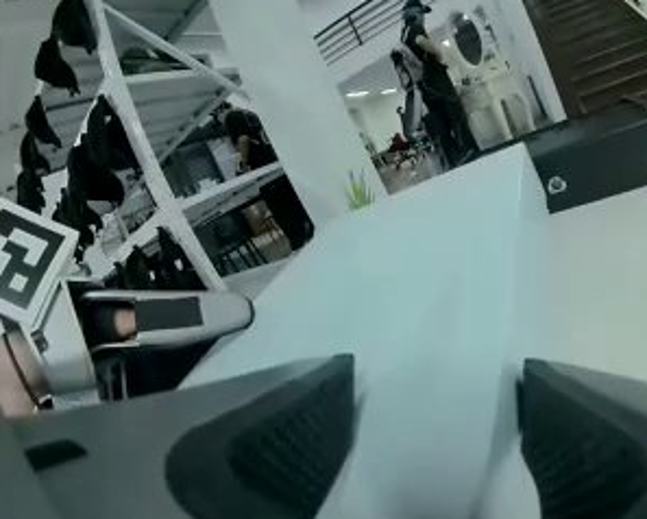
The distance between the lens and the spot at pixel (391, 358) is 11.5 cm.
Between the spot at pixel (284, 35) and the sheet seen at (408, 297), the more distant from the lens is the spot at pixel (284, 35).
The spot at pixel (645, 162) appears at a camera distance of 21.3 cm.
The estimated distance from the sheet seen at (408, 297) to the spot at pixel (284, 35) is 130.9 cm.
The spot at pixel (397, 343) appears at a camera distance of 11.7 cm.
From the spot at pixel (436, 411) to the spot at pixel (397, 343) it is 3.1 cm.
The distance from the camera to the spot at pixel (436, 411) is 9.1 cm.
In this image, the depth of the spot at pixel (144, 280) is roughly 114.2 cm.
